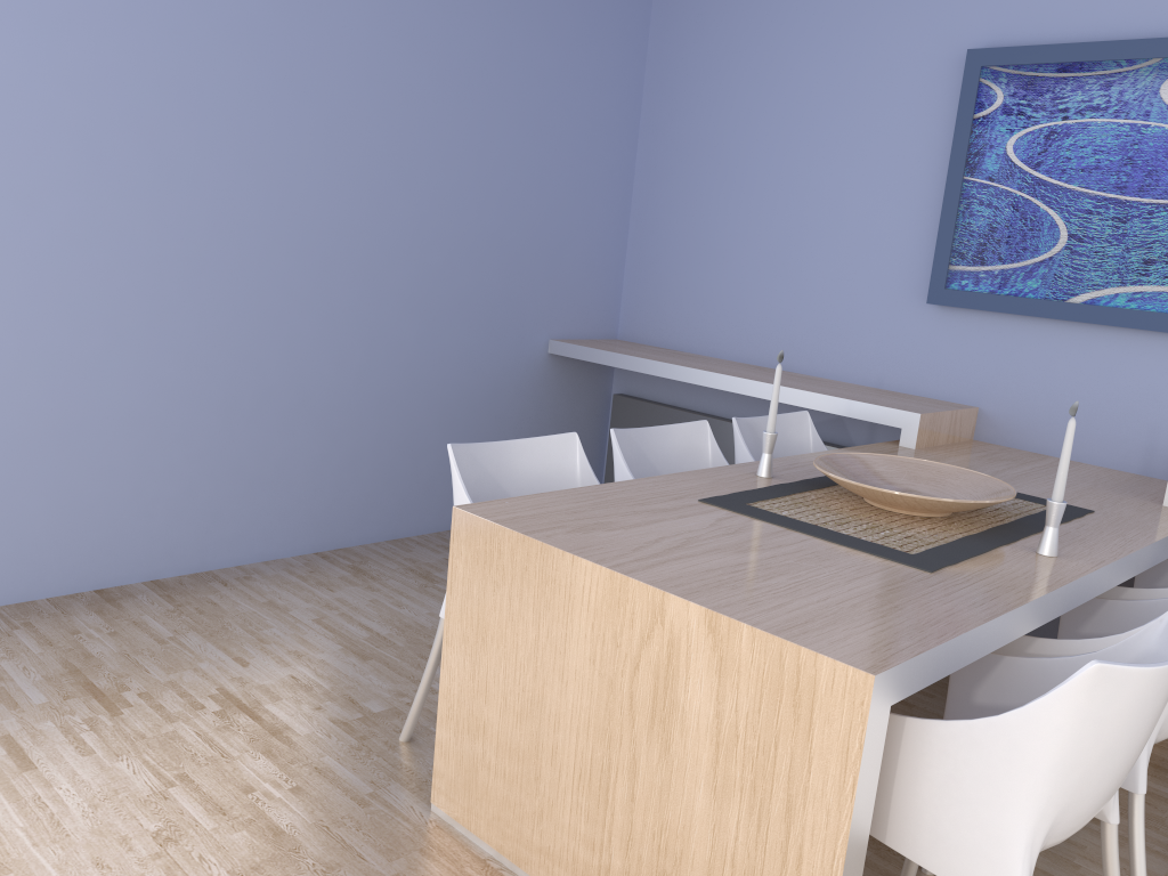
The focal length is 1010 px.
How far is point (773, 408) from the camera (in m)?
2.71
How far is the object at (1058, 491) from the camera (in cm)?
222.0
